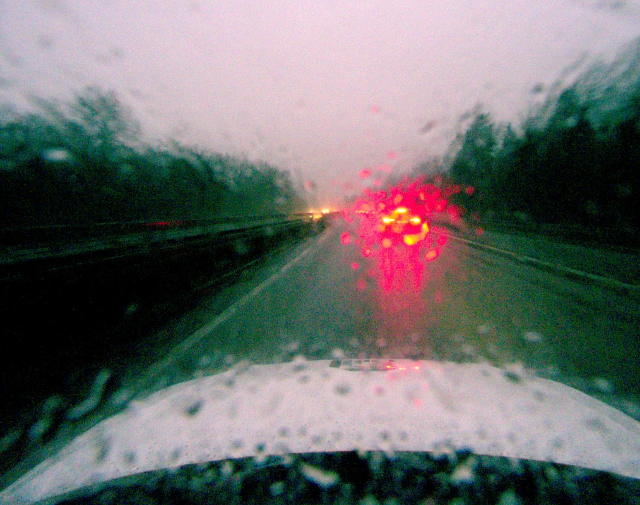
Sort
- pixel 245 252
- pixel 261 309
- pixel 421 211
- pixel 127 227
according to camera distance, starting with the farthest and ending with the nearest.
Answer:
pixel 421 211 → pixel 245 252 → pixel 127 227 → pixel 261 309

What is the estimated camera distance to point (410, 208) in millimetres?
17617

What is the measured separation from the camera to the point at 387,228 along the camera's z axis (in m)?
17.8

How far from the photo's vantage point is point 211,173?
11.4 m

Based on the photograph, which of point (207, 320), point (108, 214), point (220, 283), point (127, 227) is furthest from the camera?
point (108, 214)

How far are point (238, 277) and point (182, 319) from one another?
10.6 feet

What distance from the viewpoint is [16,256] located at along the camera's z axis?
5396 millimetres

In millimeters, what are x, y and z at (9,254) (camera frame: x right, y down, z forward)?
(-3800, -9, 5335)

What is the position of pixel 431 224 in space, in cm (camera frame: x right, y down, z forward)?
(497, -122, 1749)

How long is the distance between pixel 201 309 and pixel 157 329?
836 millimetres

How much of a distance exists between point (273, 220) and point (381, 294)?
1326cm

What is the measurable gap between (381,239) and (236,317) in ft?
41.0

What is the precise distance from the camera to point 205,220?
1096 cm

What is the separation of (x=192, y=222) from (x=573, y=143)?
4786cm

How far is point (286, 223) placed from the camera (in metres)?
24.0

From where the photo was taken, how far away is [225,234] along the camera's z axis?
13.3 metres

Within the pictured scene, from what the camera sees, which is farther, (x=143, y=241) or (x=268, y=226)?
(x=268, y=226)

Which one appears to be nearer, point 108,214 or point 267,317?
point 267,317

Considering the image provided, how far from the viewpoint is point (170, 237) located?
939cm

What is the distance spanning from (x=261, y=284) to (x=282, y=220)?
14126mm

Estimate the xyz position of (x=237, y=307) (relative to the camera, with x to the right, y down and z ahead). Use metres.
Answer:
(-1.34, 0.87, 6.86)

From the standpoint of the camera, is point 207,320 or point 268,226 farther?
point 268,226

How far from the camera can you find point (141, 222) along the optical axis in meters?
7.94
